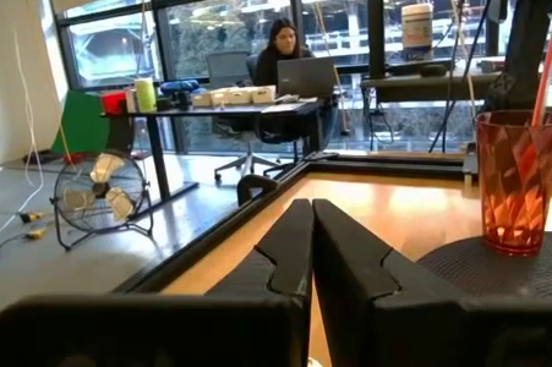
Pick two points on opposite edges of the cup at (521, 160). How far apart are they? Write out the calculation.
Physical size ≈ 17.3 cm
Edge pixels: (521, 110), (521, 253)
Size in pixels = 253 − 110 = 143 px
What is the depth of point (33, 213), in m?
3.052
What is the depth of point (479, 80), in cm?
101.8
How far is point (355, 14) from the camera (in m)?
3.316
